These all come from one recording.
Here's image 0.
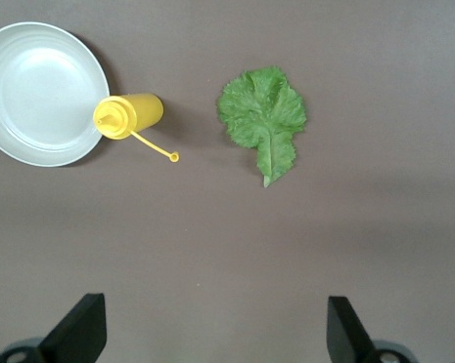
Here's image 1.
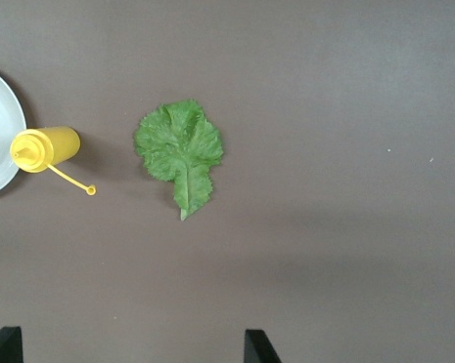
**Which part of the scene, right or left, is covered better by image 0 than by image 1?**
left

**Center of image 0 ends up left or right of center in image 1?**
left

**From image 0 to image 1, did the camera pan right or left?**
right

